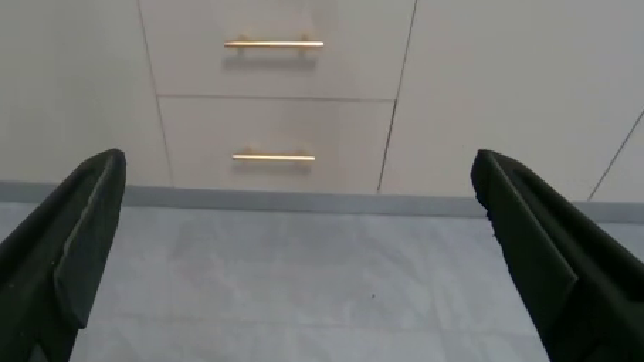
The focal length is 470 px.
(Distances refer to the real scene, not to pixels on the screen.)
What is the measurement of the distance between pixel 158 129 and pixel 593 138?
743 millimetres

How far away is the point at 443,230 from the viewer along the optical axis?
0.988 meters

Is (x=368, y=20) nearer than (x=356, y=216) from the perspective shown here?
Yes

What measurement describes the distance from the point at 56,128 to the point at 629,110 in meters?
0.967

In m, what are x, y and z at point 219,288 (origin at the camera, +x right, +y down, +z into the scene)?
(-0.190, 0.198, 0.842)

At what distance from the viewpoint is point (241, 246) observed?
2.992ft

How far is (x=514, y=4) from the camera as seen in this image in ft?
2.198

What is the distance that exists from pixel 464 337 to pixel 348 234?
277mm

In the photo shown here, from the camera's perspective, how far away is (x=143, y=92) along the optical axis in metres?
0.729

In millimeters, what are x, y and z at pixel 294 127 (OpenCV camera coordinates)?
(-49, -91, 786)

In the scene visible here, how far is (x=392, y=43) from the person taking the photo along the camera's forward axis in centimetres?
69.5

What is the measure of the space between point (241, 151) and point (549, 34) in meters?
0.506

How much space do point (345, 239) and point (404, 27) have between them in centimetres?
43.4

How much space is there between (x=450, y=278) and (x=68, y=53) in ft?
2.535

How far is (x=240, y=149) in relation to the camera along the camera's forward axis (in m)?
0.813

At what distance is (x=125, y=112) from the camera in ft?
2.478

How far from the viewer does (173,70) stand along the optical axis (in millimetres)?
704

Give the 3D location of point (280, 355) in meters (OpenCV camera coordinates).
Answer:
(-0.071, 0.289, 0.772)

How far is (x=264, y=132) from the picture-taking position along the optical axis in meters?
0.790
